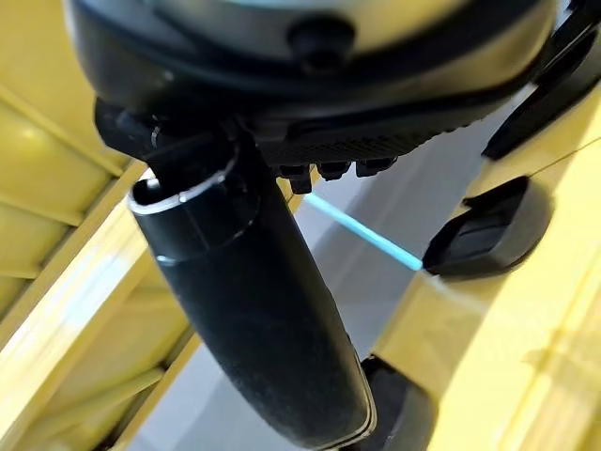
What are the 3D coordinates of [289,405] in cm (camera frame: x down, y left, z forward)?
(4.7, 0.2, 7.8)

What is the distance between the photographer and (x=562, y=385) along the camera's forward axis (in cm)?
23.6

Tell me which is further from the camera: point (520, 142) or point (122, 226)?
point (520, 142)

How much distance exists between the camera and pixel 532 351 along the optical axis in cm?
26.3

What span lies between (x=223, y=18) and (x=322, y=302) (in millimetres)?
60

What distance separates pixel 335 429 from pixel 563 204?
1.398 ft

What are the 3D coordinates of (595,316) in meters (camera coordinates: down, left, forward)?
(0.072, -0.261, 0.246)

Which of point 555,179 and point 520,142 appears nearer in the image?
point 555,179

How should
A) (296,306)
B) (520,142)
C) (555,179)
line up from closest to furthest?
(296,306), (555,179), (520,142)

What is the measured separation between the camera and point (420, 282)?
2.096 feet

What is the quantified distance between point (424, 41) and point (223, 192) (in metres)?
0.044

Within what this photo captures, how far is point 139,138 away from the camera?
5.7 centimetres

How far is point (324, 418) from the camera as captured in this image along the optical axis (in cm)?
8.3

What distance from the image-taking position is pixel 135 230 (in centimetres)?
27.8

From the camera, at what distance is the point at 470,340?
0.356m

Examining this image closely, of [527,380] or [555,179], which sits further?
[555,179]

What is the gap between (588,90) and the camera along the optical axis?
0.454 metres

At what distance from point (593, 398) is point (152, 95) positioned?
365 mm

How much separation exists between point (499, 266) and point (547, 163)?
0.223 meters

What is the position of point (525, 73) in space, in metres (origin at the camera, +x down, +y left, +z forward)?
(-0.032, -0.046, 0.057)

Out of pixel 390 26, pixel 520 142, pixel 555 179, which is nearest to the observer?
pixel 390 26

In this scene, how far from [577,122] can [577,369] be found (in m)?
0.404

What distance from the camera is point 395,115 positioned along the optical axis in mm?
59
